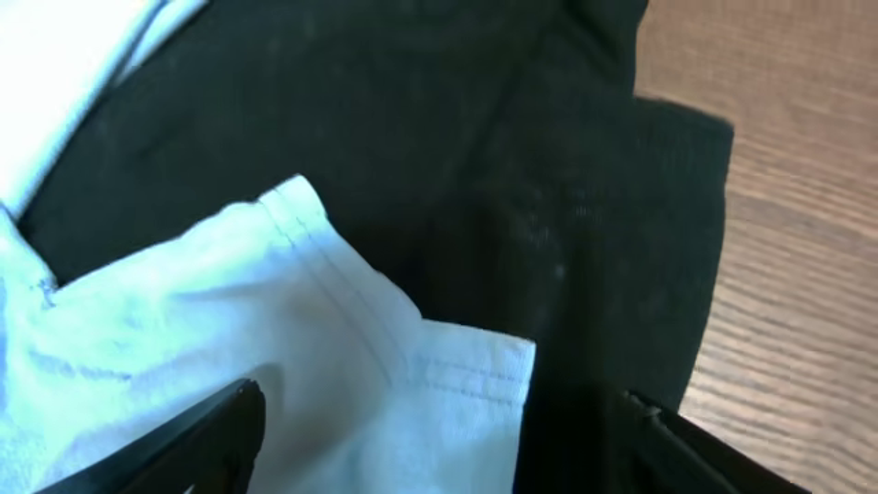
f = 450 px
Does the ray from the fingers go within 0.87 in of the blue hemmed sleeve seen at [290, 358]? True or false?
False
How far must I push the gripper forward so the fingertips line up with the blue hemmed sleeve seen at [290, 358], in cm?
1.9 cm
